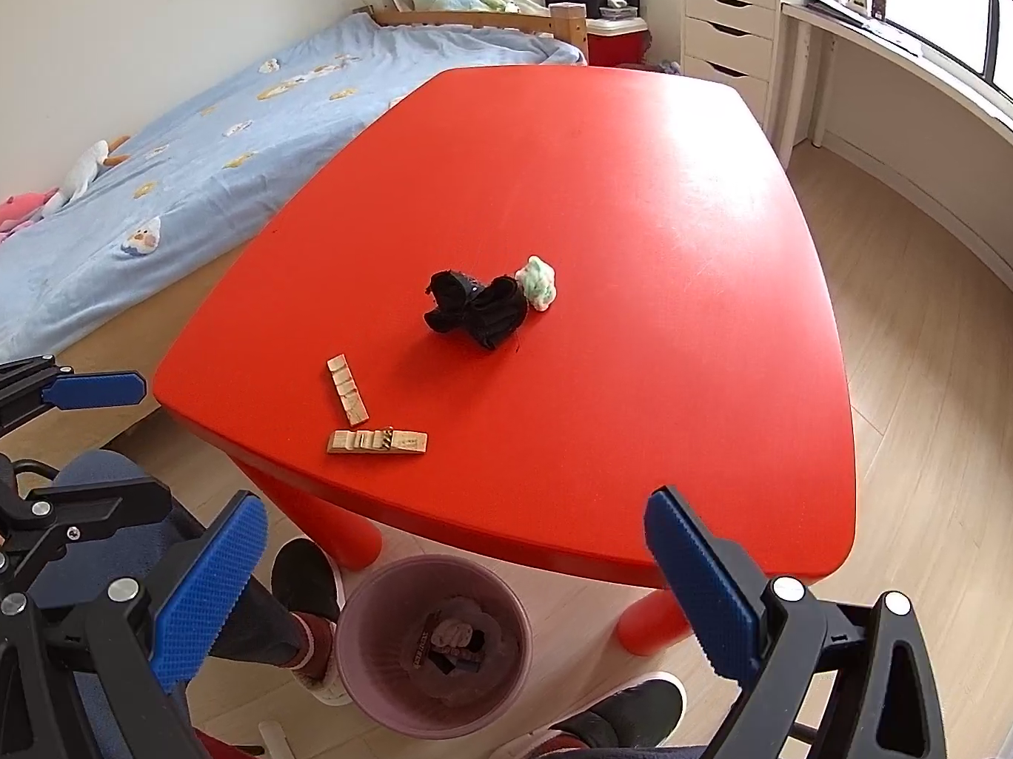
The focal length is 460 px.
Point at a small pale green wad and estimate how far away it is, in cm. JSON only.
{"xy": [538, 281], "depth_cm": 29.2}
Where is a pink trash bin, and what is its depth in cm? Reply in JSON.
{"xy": [435, 646], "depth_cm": 55.5}
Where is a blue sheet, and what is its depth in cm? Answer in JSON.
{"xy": [172, 183], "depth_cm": 81.0}
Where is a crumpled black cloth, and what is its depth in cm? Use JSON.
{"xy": [479, 309], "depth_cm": 26.7}
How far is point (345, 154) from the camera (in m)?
0.517
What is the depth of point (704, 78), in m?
1.101
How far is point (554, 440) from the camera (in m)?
0.239
